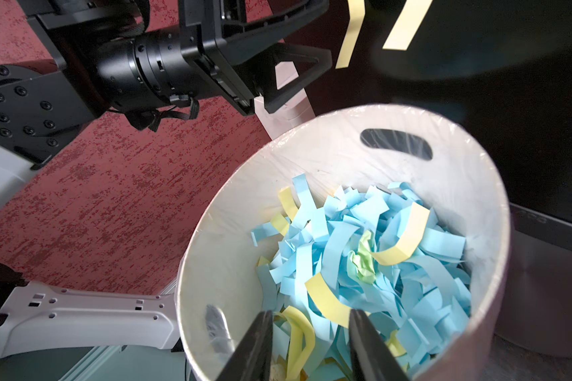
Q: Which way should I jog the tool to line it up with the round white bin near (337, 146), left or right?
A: From what I can see, right.
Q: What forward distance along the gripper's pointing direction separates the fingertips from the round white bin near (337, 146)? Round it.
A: Looks like 0.23 meters.
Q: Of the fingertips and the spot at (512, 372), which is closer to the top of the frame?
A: The fingertips are closer to the top edge than the spot at (512, 372).
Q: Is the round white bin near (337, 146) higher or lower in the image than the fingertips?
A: The round white bin near (337, 146) is higher in the image.
